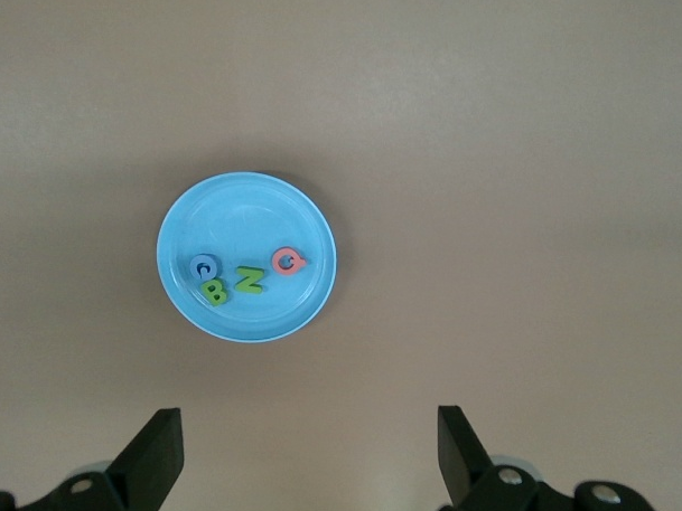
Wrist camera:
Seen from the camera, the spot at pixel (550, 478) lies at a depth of 61 centimetres.
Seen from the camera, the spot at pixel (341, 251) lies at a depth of 51 centimetres.
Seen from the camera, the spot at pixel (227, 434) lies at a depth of 57 centimetres.
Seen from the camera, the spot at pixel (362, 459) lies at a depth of 59 centimetres.
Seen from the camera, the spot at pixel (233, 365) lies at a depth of 54 centimetres.
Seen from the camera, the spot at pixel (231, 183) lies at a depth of 47 centimetres.
